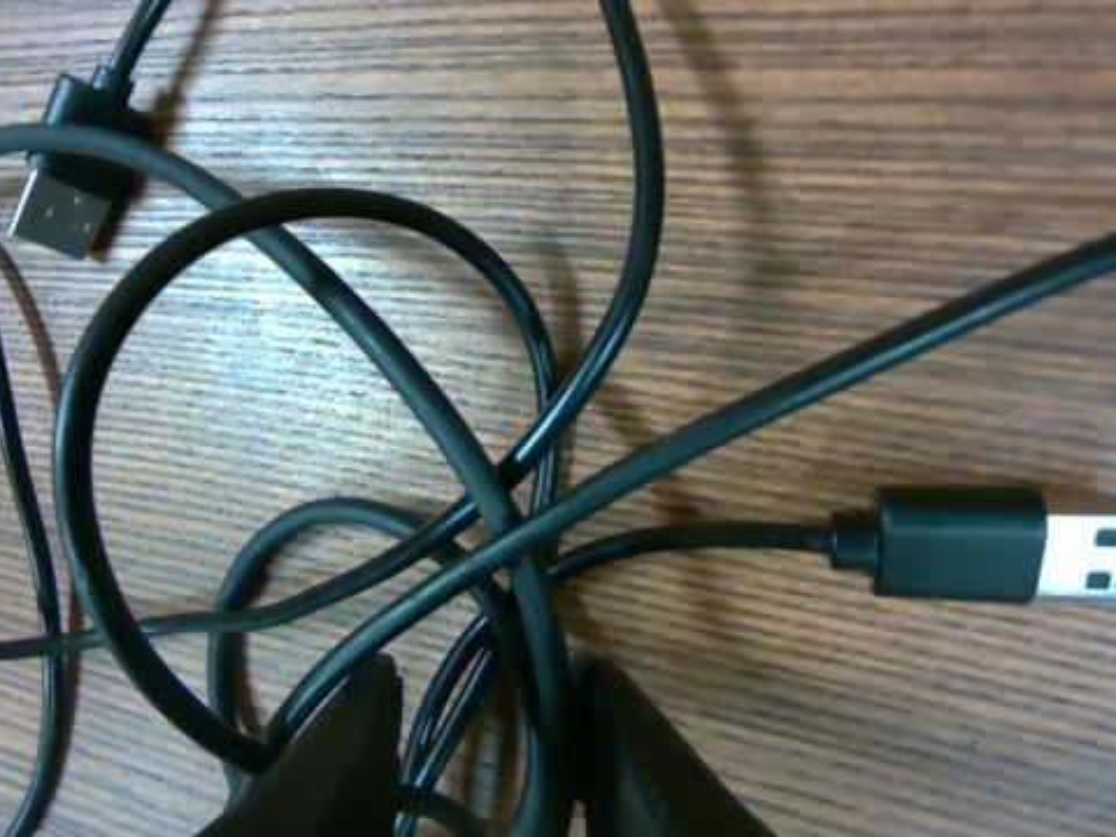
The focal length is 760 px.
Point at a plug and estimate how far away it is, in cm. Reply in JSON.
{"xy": [954, 542], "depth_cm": 9.0}
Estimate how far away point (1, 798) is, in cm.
15.0
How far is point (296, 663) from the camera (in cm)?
12.6
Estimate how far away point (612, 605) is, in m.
0.11
